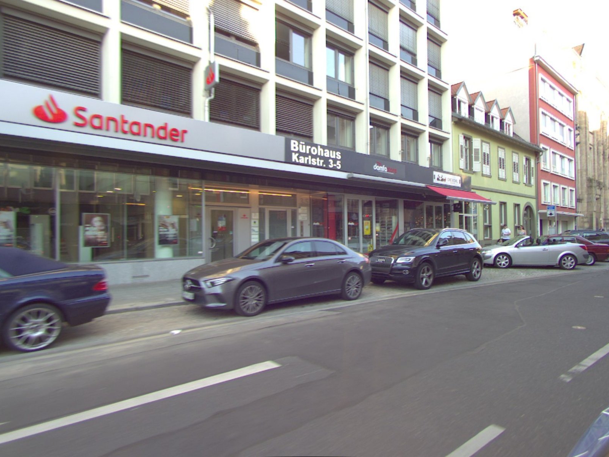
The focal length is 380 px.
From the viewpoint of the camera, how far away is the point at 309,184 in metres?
14.7

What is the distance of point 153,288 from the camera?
9.52m

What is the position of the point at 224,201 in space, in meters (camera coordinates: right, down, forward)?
(-3.34, -1.08, 15.80)

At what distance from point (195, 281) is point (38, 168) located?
5.75 m

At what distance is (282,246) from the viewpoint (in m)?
7.81

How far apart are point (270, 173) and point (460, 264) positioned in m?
6.94

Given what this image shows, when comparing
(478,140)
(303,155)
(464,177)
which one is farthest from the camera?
(478,140)

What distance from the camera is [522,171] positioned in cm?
2919

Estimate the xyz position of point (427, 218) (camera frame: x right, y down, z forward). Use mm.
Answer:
(7545, -584, 23110)

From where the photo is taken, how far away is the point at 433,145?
21856mm

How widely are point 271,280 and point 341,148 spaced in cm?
826

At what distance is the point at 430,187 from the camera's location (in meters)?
18.4

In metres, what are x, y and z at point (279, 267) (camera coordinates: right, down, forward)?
(-0.49, 0.75, 7.52)

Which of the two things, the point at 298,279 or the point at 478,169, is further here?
the point at 478,169

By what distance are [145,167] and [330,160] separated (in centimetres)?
639

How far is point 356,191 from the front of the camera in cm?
1652

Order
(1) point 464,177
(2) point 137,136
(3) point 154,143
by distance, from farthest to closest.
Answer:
(1) point 464,177, (3) point 154,143, (2) point 137,136

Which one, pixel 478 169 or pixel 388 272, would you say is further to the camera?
pixel 478 169

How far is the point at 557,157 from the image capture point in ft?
114

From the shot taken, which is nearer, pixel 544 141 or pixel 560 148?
pixel 544 141

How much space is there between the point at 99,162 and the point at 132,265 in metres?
2.76

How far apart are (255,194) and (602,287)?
11080 mm

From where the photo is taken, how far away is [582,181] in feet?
136
